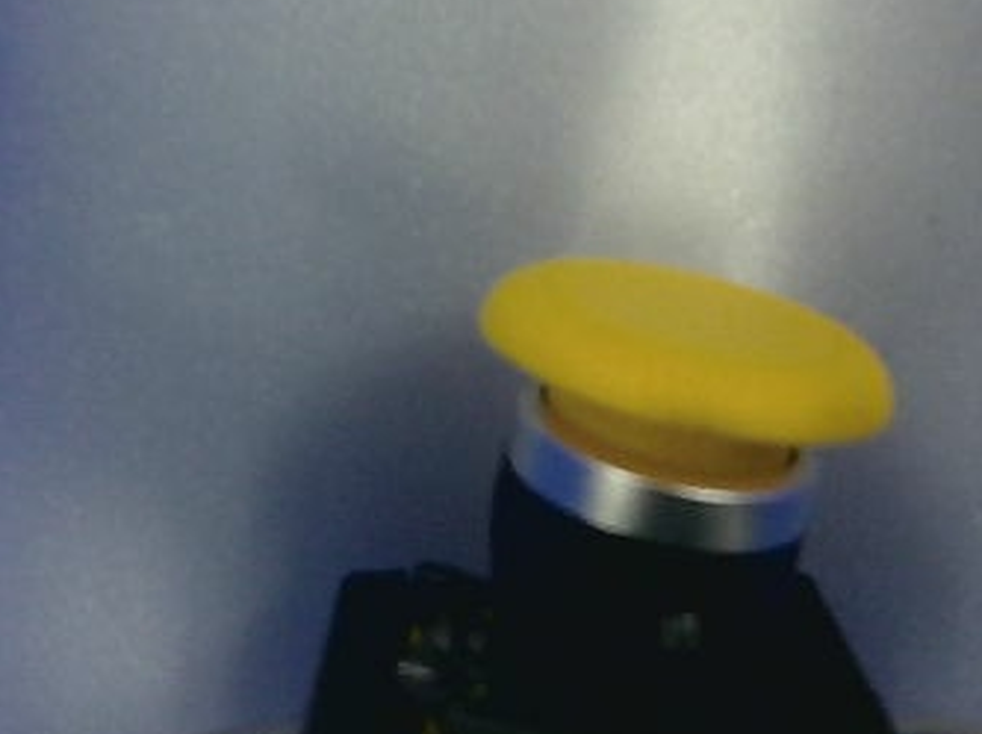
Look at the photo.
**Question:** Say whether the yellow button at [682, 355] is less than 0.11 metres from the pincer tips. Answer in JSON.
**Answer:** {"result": true}

